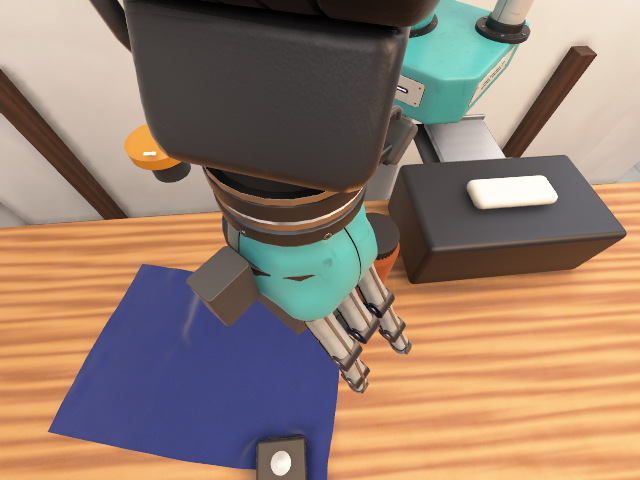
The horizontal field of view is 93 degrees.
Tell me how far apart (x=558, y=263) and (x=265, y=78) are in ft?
1.665

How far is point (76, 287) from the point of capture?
430 millimetres

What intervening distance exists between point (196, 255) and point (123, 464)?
257mm

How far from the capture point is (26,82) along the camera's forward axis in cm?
86.5

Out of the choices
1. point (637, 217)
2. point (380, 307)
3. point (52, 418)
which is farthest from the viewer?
point (637, 217)

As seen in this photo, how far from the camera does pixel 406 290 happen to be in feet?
1.435

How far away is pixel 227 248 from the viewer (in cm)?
12.1

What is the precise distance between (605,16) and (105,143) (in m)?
1.626

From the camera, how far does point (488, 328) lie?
410mm

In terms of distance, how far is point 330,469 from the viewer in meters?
0.324

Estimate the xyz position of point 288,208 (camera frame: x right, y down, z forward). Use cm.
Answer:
(-0.9, -0.9, 8.9)

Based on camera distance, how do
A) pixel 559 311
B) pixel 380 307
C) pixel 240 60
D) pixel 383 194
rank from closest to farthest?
pixel 240 60 < pixel 380 307 < pixel 559 311 < pixel 383 194

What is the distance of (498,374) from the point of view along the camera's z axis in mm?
379

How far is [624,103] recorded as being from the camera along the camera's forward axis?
3.794 ft

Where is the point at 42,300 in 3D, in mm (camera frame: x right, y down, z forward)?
(-384, 84, 418)

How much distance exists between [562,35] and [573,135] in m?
0.515

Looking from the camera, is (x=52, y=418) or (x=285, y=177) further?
(x=52, y=418)

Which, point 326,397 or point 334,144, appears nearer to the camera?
point 334,144

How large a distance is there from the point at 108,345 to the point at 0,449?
133 mm

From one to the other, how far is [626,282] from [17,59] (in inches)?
56.36

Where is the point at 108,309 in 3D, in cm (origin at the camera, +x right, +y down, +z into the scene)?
(-28.9, 9.5, 41.3)

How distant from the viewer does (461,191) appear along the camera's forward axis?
1.340 feet

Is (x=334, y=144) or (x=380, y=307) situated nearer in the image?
(x=334, y=144)
